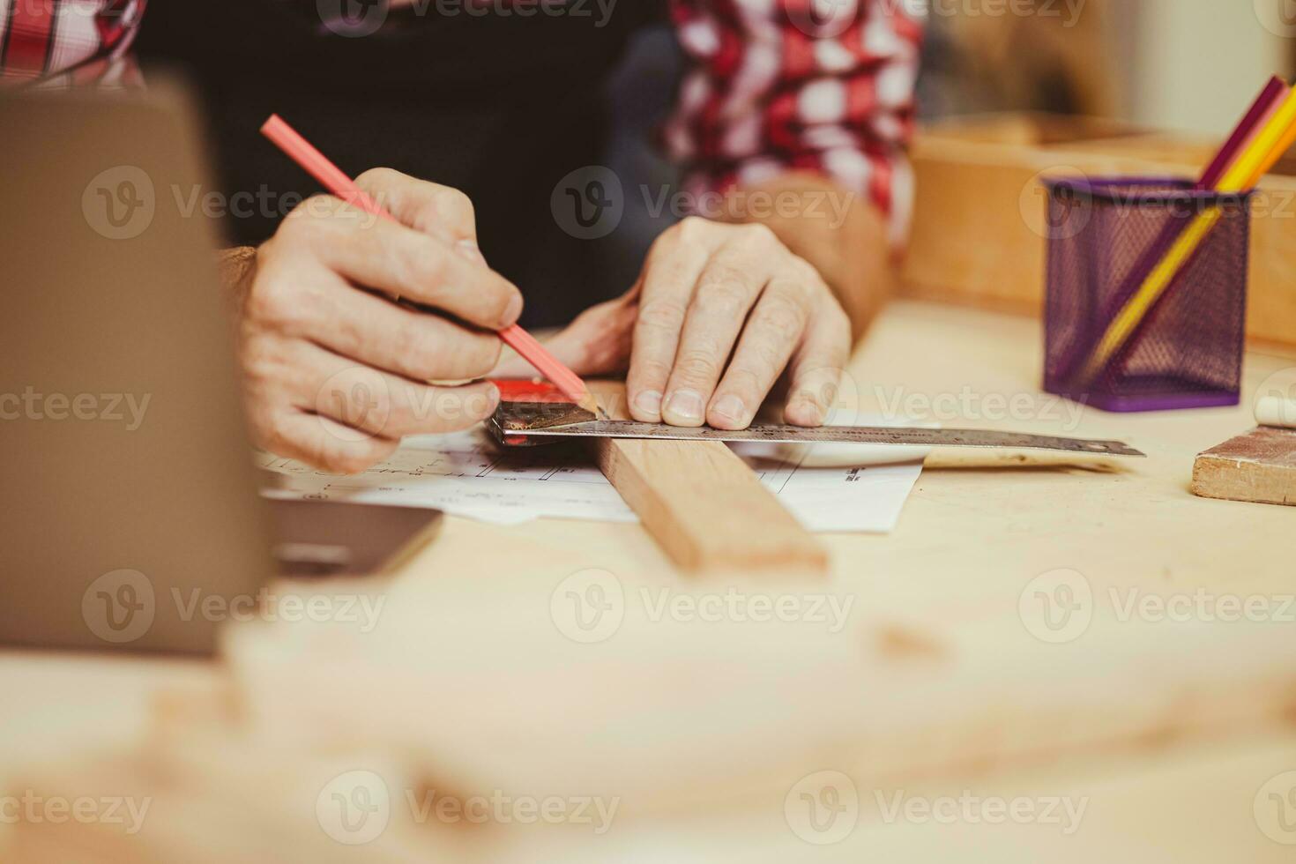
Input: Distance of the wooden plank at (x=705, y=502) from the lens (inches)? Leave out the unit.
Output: 25.6
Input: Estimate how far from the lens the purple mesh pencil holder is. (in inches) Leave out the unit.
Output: 34.4
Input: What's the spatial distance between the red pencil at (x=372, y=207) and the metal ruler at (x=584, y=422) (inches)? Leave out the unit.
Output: 4.7
